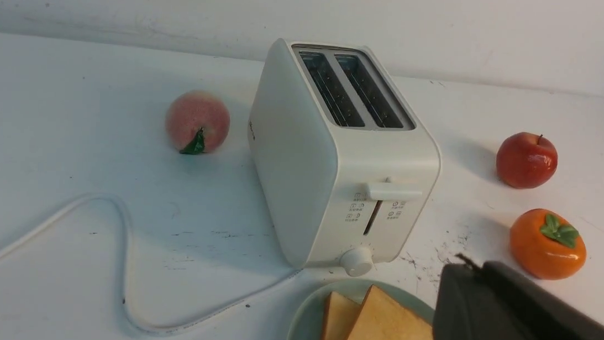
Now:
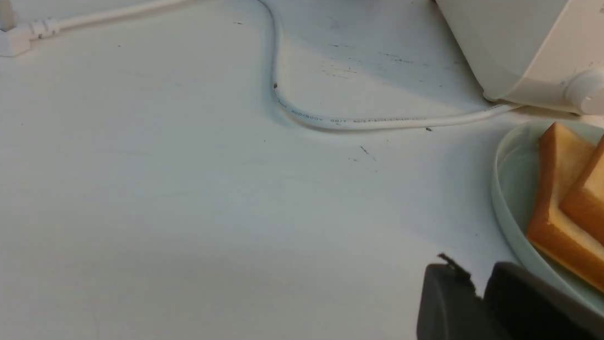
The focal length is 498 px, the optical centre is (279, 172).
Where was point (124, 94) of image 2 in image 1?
out of view
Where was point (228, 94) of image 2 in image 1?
[87, 317]
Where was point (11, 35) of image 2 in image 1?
out of view
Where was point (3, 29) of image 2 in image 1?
out of view
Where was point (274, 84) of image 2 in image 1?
[123, 299]
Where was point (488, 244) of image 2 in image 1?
out of view
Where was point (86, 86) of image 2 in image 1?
out of view
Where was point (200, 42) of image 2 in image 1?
[62, 264]
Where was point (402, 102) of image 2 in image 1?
[228, 282]
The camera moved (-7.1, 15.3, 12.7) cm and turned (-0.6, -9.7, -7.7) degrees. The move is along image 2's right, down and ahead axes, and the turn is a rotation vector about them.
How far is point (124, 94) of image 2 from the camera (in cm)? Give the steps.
Same point in image 1: out of view, so can't triangulate
Estimated depth: about 30.5 cm
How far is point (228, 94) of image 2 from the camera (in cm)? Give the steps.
Same point in image 1: (87, 317)
Lens distortion: small
With the camera's turn undone = (87, 317) rotated by (0.6, 9.7, 7.7) degrees = (163, 284)
Parallax in y = 284 - 94 = 190 px
Pixels from centre = 284 - 172 = 112 px
Depth = (focal length * move down - pixels from centre * move ahead) / parallax = (498 * 15.3 - 112 * 12.7) / 190 = (7619.4 - 1422.4) / 190 = 6197 / 190 = 32.6 cm
